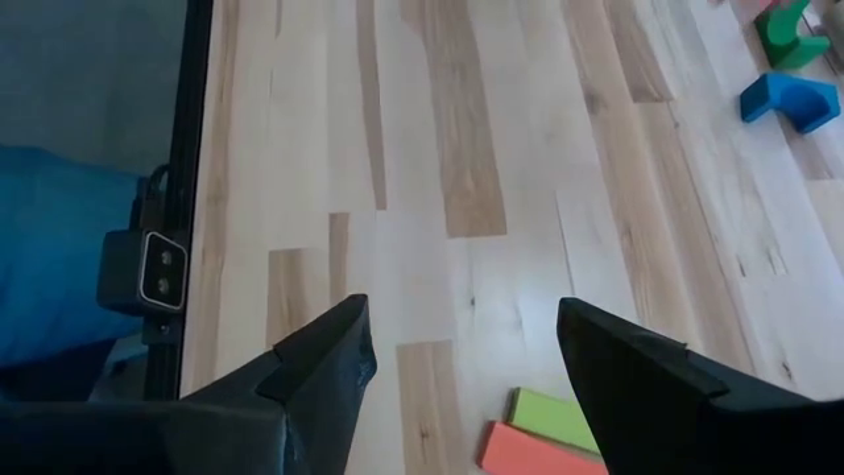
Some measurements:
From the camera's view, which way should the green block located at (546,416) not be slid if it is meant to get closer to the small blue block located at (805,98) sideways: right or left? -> Left.
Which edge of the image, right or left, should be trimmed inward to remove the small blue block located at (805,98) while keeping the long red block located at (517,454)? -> Right.
